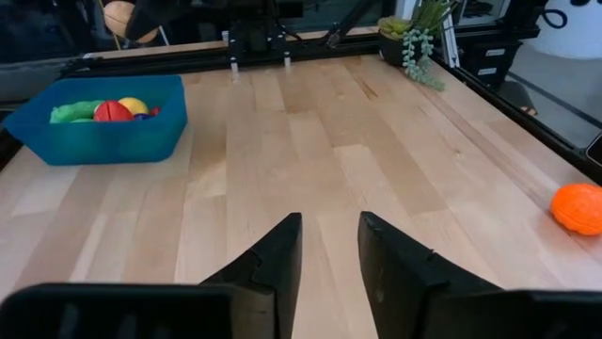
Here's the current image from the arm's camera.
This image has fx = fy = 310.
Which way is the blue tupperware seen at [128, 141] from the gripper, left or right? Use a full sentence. For alignment with the blue tupperware, the direction of travel is left.
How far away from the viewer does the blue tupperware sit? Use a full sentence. The depth at the blue tupperware is 37 centimeters.
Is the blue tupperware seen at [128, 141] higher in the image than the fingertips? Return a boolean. True.
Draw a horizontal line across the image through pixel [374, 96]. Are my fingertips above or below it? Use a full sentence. The fingertips appear below pixel [374, 96] in the image.
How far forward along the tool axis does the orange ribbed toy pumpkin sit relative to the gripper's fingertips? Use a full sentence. The approach-axis offset between the TCP and the orange ribbed toy pumpkin is 16 centimeters.
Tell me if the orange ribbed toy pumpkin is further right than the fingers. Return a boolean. True
